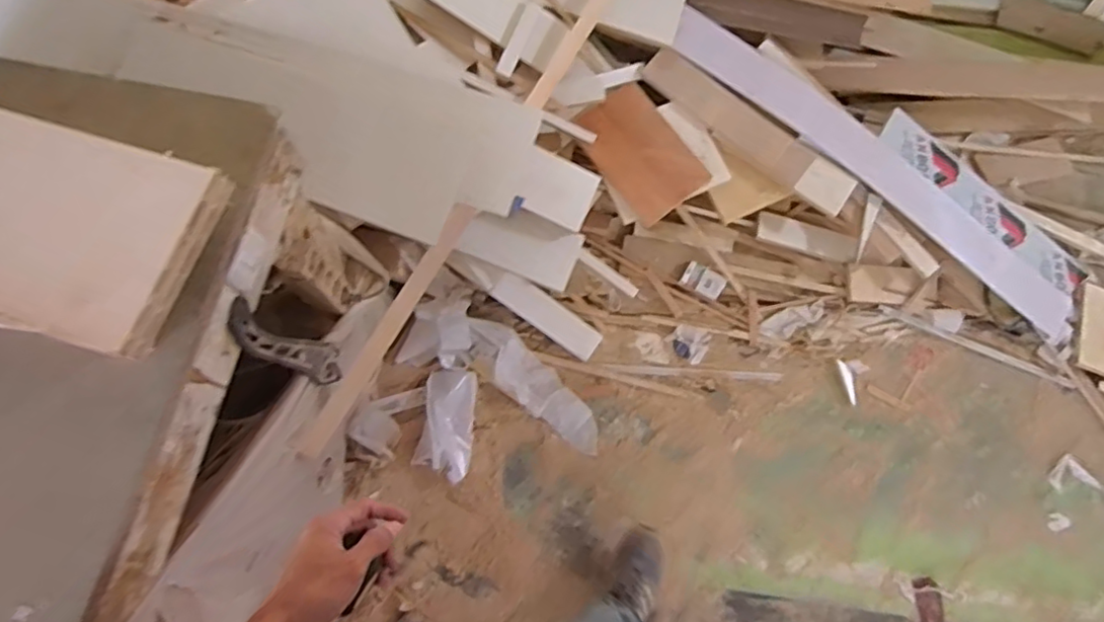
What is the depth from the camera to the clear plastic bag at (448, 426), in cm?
142.8
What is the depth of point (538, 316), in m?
1.480
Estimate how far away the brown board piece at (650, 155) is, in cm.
147.9
